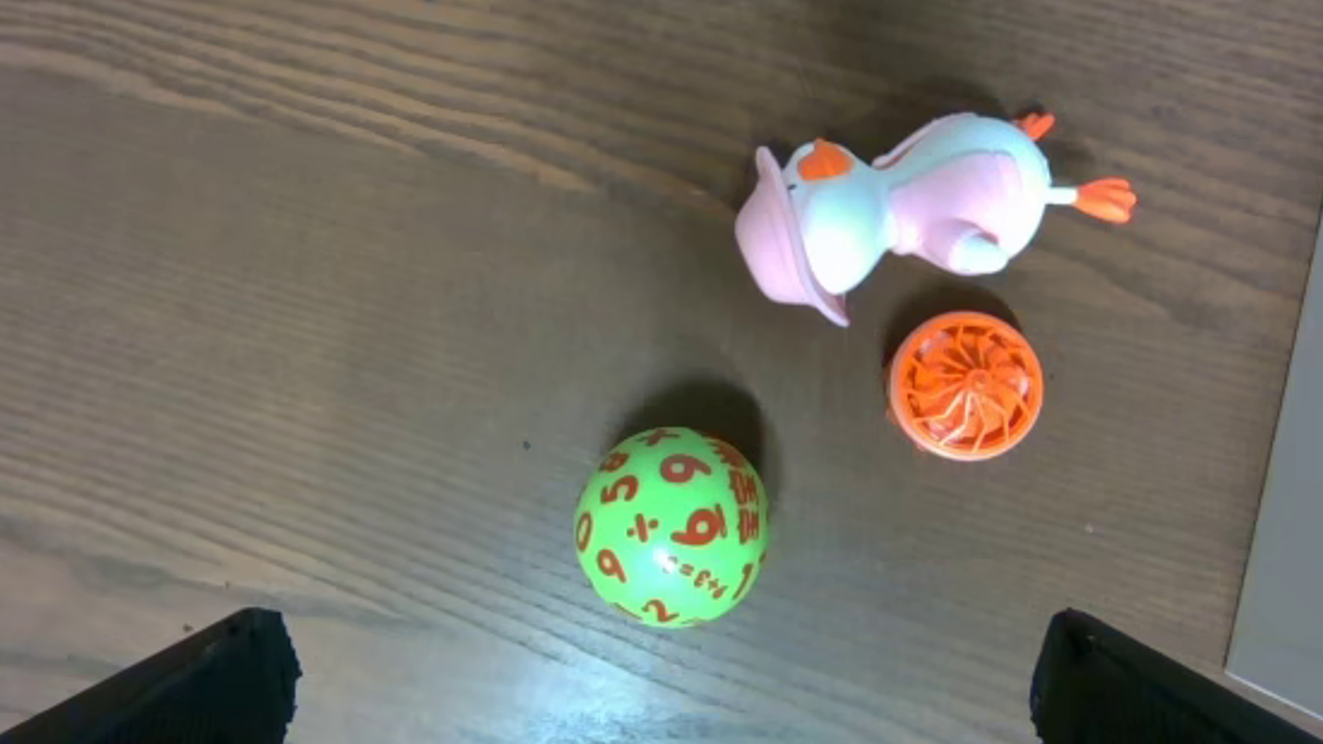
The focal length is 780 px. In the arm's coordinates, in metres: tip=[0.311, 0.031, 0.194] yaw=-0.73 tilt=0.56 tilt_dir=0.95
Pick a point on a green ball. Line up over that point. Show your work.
Green ball: pixel (673, 531)
Where the gripper would land: (675, 534)
Offset right in the image ≈ -0.001 m
Offset up in the image ≈ 0.001 m
Image right, in the arm's axes = (cos(yaw), sin(yaw)) = (cos(-0.73), sin(-0.73)) = (0.745, -0.667)
Image up, in the arm's axes = (-sin(yaw), cos(yaw)) = (0.667, 0.745)
Move = offset right * image right + offset up * image up = -0.001 * (0.745, -0.667) + 0.001 * (0.667, 0.745) = (0.000, 0.001) m
Goal = tip + move = (0.311, 0.031) + (0.000, 0.001) = (0.311, 0.032) m
Length of the move = sqrt(0.000^2 + 0.001^2) = 0.001 m
Lined up already (within 0.02 m)? 0.001 < 0.02, so yes
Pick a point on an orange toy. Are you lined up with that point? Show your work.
Orange toy: pixel (966, 373)
Where the gripper would land: (675, 534)
Offset right in the image ≈ 0.099 m
Offset up in the image ≈ 0.053 m
Image right, in the arm's axes = (cos(yaw), sin(yaw)) = (cos(-0.73), sin(-0.73)) = (0.745, -0.667)
Image up, in the arm's axes = (-sin(yaw), cos(yaw)) = (0.667, 0.745)
Move = offset right * image right + offset up * image up = 0.099 * (0.745, -0.667) + 0.053 * (0.667, 0.745) = (0.109, -0.027) m
Goal = tip + move = (0.311, 0.031) + (0.109, -0.027) = (0.420, 0.004) m
Length of the move = sqrt(0.109^2 + (-0.027)^2) = 0.112 m
Lined up (within 0.02 m)? 0.112 >= 0.02, so no
